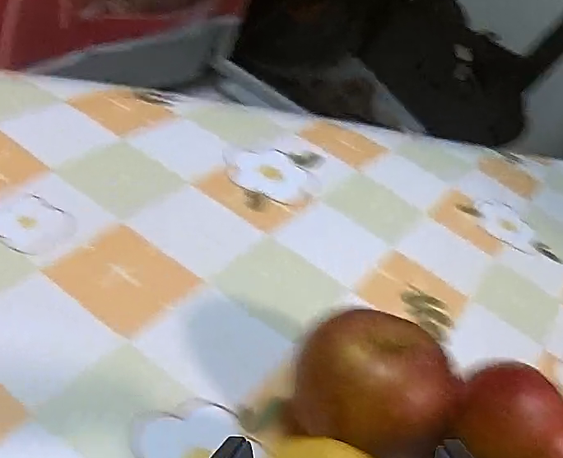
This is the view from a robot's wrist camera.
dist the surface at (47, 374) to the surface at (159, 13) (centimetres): 98.7
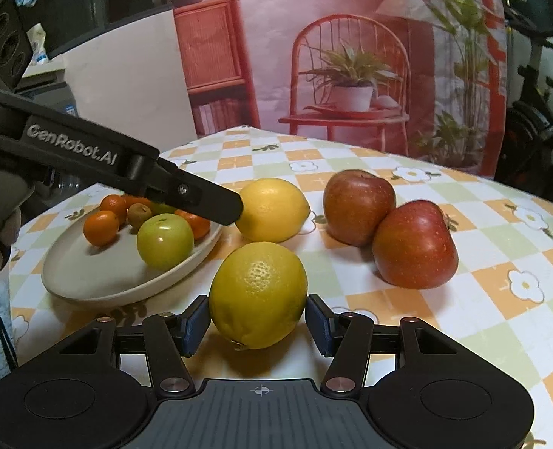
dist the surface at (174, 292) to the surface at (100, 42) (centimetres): 131.5
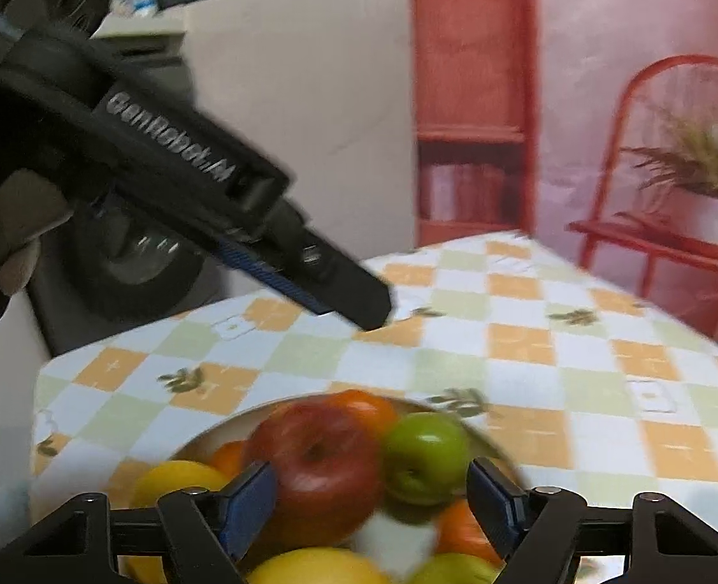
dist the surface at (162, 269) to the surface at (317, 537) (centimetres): 103.2
